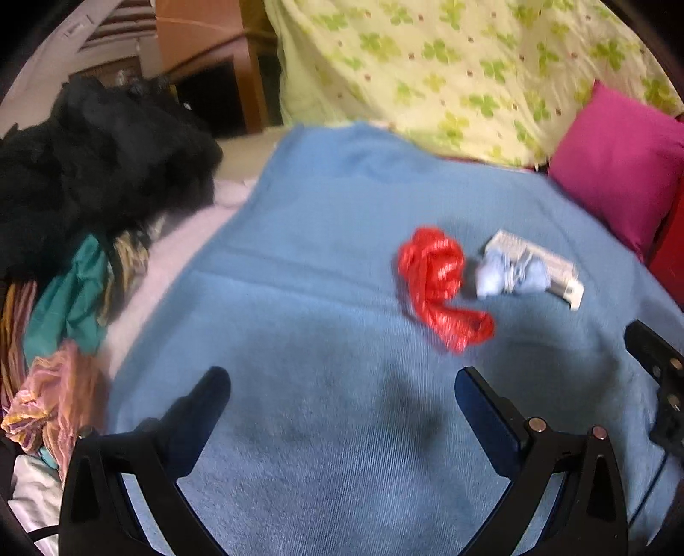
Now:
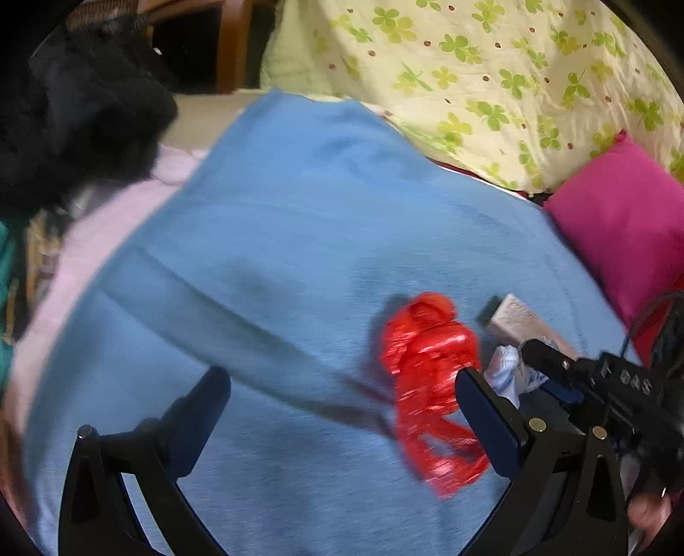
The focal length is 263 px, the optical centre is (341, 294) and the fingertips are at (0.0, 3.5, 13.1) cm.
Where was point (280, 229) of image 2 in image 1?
[322, 219]
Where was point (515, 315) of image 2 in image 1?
[507, 242]
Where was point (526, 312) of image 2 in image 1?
[517, 240]
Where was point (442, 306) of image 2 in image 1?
[431, 229]
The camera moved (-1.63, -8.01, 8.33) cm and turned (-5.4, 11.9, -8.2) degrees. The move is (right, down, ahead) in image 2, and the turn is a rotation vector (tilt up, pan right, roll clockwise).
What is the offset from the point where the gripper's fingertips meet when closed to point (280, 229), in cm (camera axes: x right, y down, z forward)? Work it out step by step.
Same point in image 1: (322, 219)
Lens distortion: small
With the camera's turn undone = (322, 219) rotated by (5.4, -11.9, 8.2) degrees = (278, 182)
Disparity in y = 182 - 229 = -47 px
Pixels from centre = 182 - 294 = -112 px
Depth = (focal length · move down - pixels from centre · move ahead) / disparity = (263 · (-8.01) - (-112) · 8.33) / (-47) = (-2106.63 - (-932.96)) / (-47) = -1173.67 / (-47) = 25.0 cm
Right of the camera ≈ -6.1 cm
Down from the camera ≈ -6.4 cm
Offset = (right, down, depth) - fingertips = (-6.1, -6.4, 25.0) - (0.0, 3.5, 13.1) = (-6.1, -9.9, 11.9) cm
If I closed now, would that point be between the fingertips? no
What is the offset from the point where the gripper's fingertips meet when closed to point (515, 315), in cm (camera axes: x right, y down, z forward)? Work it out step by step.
Same point in image 1: (507, 242)
Lens distortion: too large to triangulate
Estimated depth ≈ 19.5 cm
Right of the camera ≈ 15.4 cm
Down from the camera ≈ 1.9 cm
Offset = (right, down, depth) - fingertips = (15.4, 1.9, 19.5) - (0.0, 3.5, 13.1) = (15.4, -1.6, 6.4) cm
If I closed now, would that point be between the fingertips? no
